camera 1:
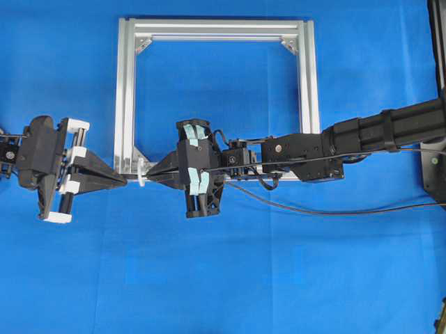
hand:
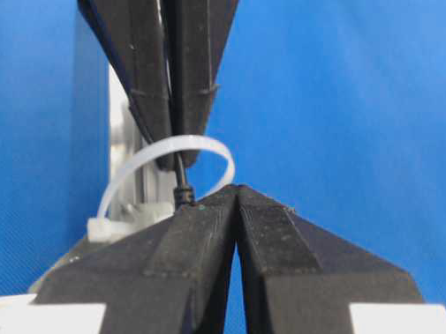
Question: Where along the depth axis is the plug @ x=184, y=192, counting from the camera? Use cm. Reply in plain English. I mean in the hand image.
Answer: Approximately 18.6 centimetres.

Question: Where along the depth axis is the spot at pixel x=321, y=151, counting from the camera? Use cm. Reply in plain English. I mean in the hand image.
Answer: The camera is 27.1 centimetres from the spot at pixel x=321, y=151.

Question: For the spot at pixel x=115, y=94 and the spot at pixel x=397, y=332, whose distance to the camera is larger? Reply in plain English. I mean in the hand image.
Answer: The spot at pixel x=115, y=94 lies farther out.

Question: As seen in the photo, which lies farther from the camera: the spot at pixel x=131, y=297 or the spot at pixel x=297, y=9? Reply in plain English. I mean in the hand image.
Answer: I think the spot at pixel x=297, y=9.

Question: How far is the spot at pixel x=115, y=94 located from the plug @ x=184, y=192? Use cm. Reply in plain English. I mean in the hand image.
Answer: Best guess: 8.1 centimetres.

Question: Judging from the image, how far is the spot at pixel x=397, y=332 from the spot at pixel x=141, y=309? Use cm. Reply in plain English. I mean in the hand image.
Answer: The distance is about 3.1 centimetres.

